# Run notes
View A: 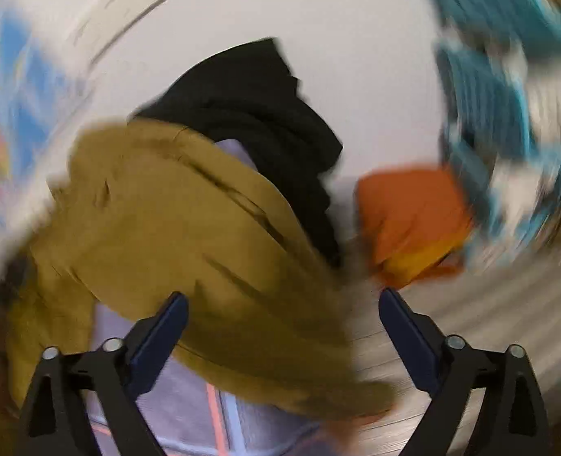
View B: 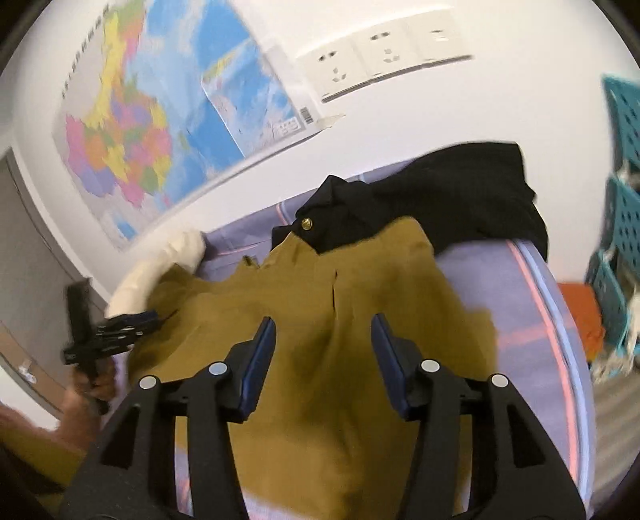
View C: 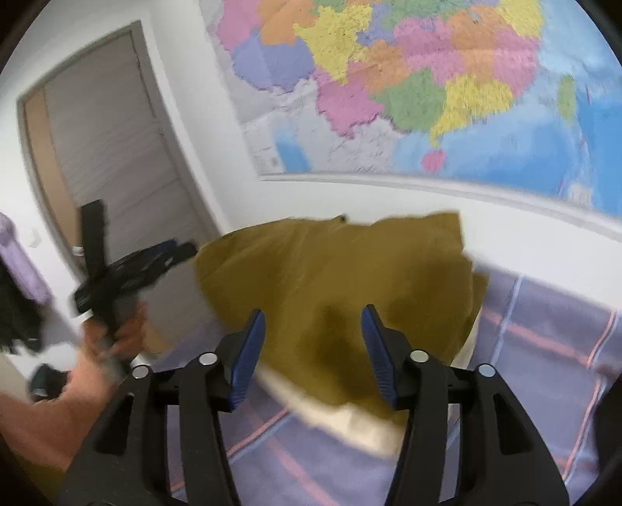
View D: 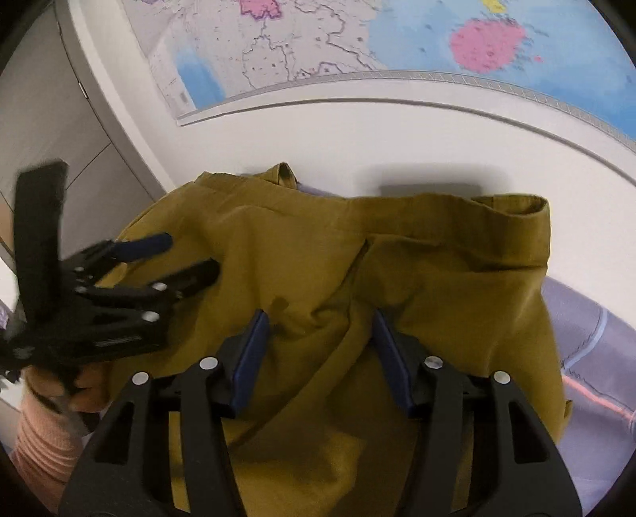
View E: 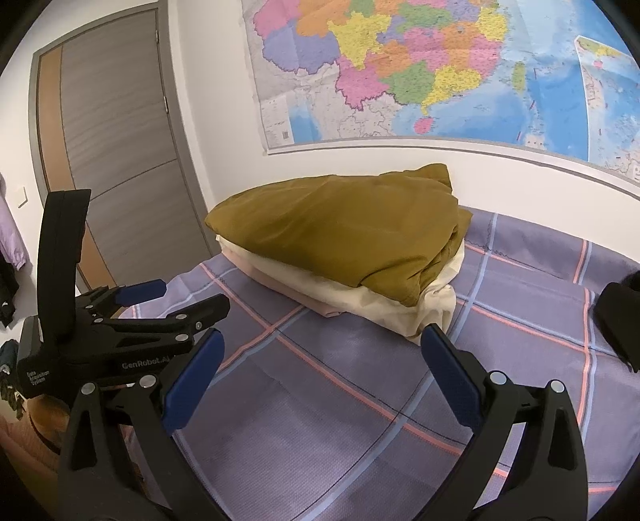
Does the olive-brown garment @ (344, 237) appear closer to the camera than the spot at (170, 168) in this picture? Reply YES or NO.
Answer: YES
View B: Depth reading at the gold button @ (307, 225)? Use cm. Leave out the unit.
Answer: 30.9
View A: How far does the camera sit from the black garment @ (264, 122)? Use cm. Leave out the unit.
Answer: 30.3
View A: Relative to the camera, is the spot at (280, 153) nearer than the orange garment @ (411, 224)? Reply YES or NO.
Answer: YES
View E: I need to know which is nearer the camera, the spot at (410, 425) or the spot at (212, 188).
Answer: spot at (410, 425)
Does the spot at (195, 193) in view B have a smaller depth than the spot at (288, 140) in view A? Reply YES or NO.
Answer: NO
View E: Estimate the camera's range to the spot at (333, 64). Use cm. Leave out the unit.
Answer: 35.4
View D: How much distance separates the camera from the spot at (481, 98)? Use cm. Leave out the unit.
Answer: 7.0
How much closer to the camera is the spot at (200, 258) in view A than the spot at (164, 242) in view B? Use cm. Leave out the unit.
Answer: 47.0
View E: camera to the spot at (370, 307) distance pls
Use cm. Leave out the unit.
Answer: 23.4
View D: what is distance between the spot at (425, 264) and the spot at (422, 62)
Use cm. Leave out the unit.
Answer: 10.0
